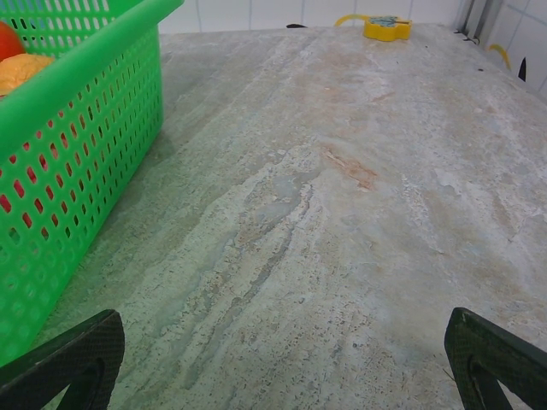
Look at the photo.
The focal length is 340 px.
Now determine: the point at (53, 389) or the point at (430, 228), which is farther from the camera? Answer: point at (430, 228)
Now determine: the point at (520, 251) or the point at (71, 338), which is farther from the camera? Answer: point at (520, 251)
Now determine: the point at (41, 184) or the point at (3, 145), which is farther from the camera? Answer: point at (41, 184)
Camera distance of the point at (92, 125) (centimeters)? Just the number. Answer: 15.4
